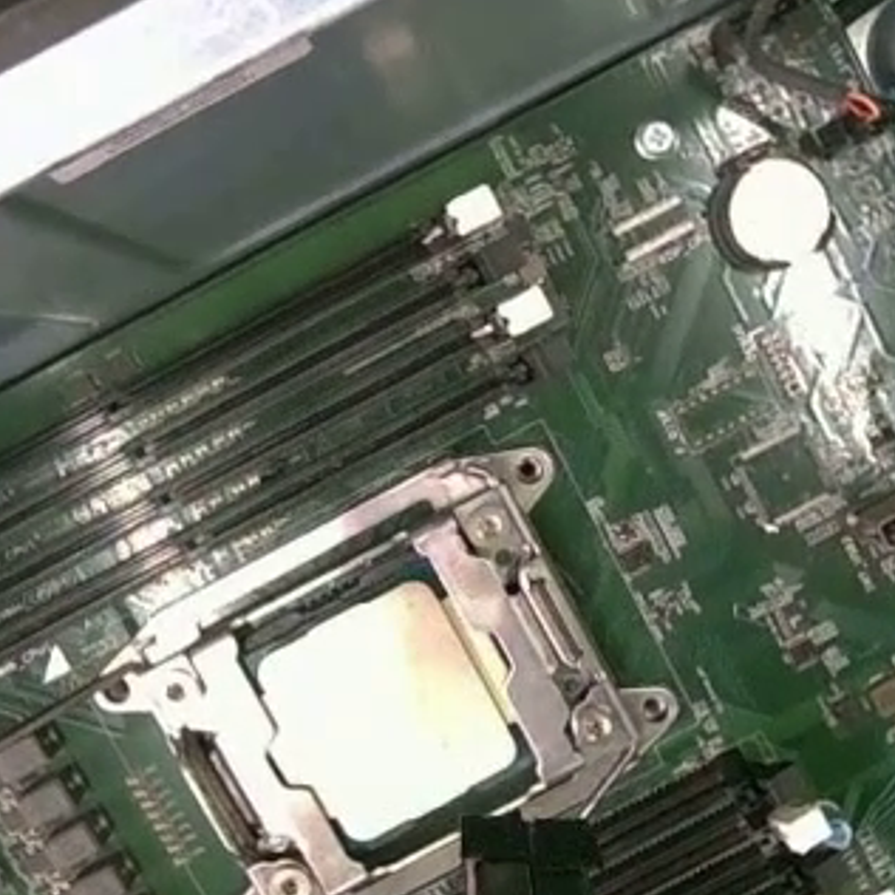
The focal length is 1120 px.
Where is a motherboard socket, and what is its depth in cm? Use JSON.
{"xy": [533, 593], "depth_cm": 22.5}
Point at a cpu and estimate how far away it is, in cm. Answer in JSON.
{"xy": [378, 703], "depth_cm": 22.3}
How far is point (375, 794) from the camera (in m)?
0.225
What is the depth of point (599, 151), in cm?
22.4
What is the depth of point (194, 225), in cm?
17.8
